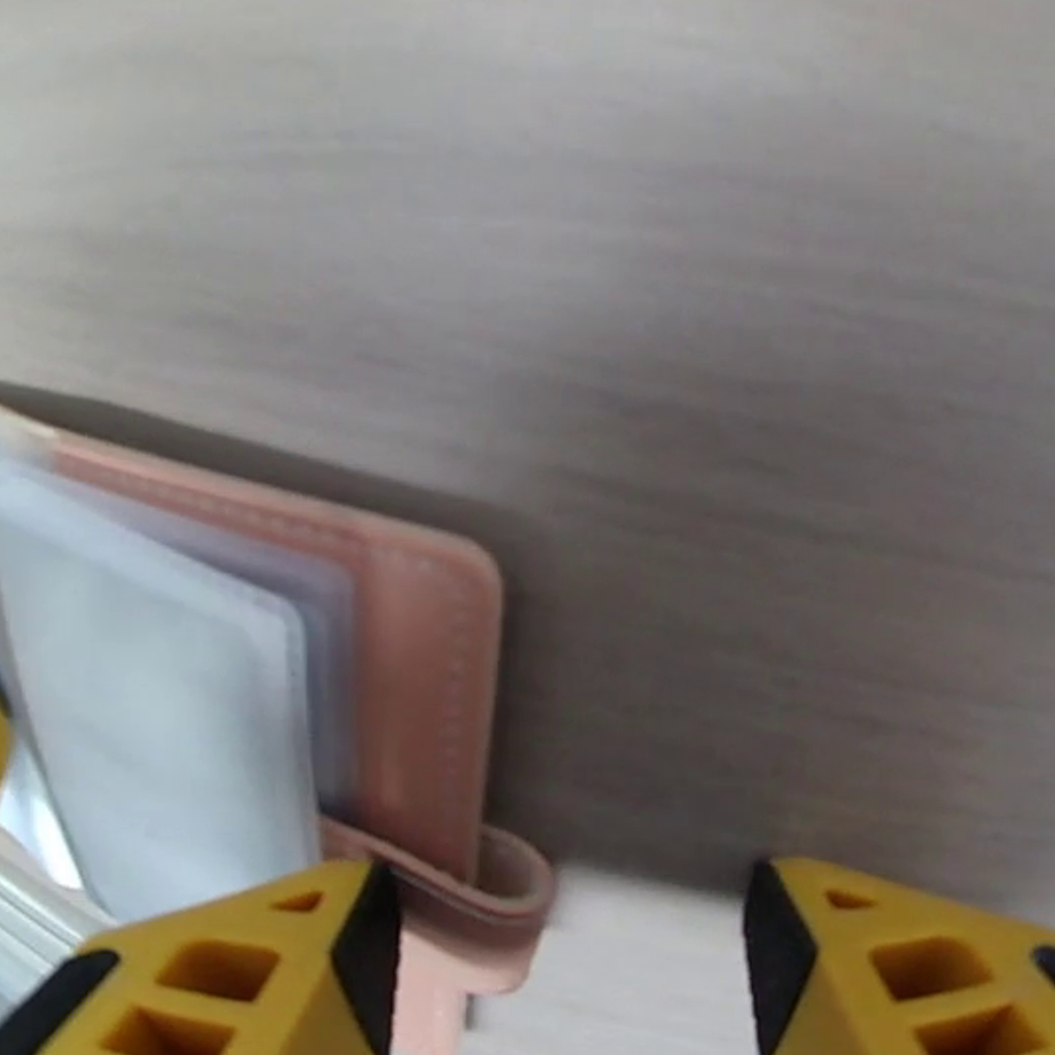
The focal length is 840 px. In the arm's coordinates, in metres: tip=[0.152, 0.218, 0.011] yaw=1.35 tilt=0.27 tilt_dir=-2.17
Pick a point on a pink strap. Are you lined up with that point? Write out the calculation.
Pink strap: at (494, 877)
Where the gripper would land: (618, 876)
Gap right in the picture ≈ -0.015 m
Gap up in the picture ≈ -0.001 m
Picture right, in the arm's axes = (cos(yaw), sin(yaw)) = (cos(1.35), sin(1.35)) = (0.219, 0.976)
Picture up, in the arm's axes = (-sin(yaw), cos(yaw)) = (-0.976, 0.219)
Move = gap right × picture right + gap up × picture up = -0.015 × (0.219, 0.976) + (-0.001) × (-0.976, 0.219) = (-0.002, -0.015) m
New position = tip + move = (0.152, 0.218) + (-0.002, -0.015) = (0.150, 0.203) m
Distance to move = √((-0.002)² + (-0.015)²) = 0.015 m
Lined up (within 0.02 m)? 0.015 < 0.02, so yes
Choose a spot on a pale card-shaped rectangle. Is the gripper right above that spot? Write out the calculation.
Pale card-shaped rectangle: at (137, 706)
Where the gripper would land: (618, 876)
Gap right in the picture ≈ -0.059 m
Gap up in the picture ≈ 0.021 m
Picture right, in the arm's axes = (cos(yaw), sin(yaw)) = (cos(1.35), sin(1.35)) = (0.219, 0.976)
Picture up, in the arm's axes = (-sin(yaw), cos(yaw)) = (-0.976, 0.219)
Move = gap right × picture right + gap up × picture up = -0.059 × (0.219, 0.976) + 0.021 × (-0.976, 0.219) = (-0.033, -0.053) m
New position = tip + move = (0.152, 0.218) + (-0.033, -0.053) = (0.119, 0.165) m
Distance to move = √((-0.033)² + (-0.053)²) = 0.062 m
Lined up (within 0.02 m)? 0.062 ≥ 0.02, so no
